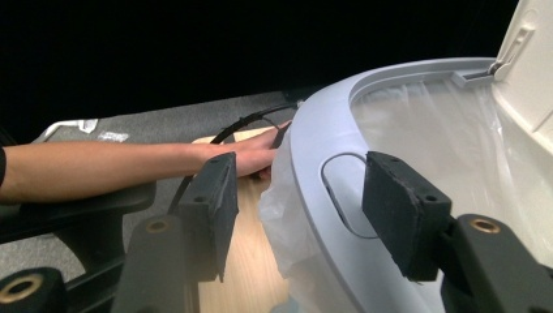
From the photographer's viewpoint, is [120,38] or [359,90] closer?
[359,90]

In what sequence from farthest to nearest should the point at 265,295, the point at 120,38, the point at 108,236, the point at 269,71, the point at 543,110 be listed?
the point at 269,71
the point at 120,38
the point at 108,236
the point at 265,295
the point at 543,110

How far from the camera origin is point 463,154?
0.751 ft

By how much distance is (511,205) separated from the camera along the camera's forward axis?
206 millimetres

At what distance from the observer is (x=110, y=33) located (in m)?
1.046

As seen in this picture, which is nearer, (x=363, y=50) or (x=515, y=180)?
(x=515, y=180)

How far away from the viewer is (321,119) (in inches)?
5.85

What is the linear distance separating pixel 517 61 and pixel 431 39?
1.588 metres

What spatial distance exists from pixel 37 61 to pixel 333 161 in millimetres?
1377

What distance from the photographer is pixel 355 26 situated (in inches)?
52.27

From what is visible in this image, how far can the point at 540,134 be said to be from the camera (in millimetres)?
177

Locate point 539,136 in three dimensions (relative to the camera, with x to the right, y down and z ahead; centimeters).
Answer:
(16.7, -1.3, 17.8)

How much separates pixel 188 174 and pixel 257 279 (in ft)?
0.543

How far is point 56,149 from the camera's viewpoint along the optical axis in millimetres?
355

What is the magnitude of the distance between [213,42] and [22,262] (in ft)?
3.630

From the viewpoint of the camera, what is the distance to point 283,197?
160 mm

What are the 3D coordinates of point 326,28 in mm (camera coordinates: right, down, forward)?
(234, -588, 1285)

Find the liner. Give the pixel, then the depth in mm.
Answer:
(424, 124), 220 mm
